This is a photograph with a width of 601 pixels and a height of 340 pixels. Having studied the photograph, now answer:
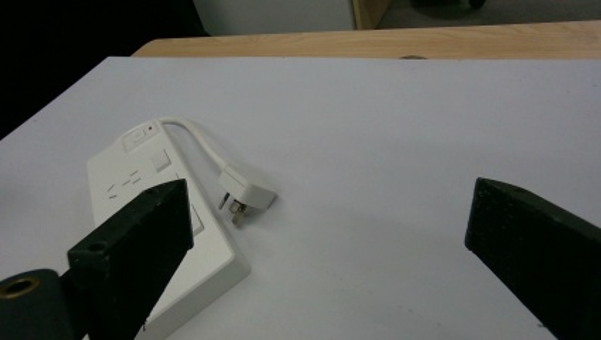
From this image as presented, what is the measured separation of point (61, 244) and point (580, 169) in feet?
1.344

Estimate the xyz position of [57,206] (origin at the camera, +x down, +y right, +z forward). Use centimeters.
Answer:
(3.8, -25.5, 32.1)

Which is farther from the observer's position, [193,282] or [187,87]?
[187,87]

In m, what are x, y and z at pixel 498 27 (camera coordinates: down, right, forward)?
(-0.156, 0.218, 0.336)

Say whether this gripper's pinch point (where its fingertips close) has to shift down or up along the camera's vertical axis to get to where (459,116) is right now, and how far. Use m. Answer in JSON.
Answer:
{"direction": "up", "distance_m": 0.049}

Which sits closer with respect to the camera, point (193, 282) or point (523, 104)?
point (193, 282)

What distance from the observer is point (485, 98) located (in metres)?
0.250

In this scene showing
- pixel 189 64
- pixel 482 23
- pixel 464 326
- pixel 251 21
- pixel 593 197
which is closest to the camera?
pixel 464 326

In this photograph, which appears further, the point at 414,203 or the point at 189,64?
the point at 189,64

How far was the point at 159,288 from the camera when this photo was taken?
7.6 cm

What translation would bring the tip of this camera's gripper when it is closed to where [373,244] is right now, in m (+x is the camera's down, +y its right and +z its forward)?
(0.041, 0.038, 0.084)

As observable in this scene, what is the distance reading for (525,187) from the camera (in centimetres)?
19.2

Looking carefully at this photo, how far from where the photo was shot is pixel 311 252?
0.673ft

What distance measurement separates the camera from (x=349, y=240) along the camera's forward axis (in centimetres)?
20.3

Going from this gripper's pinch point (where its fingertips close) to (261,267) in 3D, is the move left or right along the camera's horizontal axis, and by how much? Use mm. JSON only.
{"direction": "left", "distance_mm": 35}

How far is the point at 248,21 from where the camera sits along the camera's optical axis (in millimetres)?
1541

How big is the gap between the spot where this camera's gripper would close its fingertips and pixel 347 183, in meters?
0.125

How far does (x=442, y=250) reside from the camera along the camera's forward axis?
182mm

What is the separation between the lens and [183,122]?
0.338 meters

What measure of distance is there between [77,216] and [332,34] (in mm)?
377

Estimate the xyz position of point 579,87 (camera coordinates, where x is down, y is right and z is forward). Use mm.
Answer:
(-62, 211, 231)

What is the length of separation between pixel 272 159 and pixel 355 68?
13.9 centimetres

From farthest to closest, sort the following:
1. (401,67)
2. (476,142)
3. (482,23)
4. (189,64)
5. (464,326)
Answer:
1. (482,23)
2. (189,64)
3. (401,67)
4. (476,142)
5. (464,326)

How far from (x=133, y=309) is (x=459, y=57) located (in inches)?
14.04

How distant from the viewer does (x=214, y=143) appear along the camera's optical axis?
31.3 cm

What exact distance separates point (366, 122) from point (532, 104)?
0.125 m

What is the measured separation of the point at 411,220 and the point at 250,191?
0.110 m
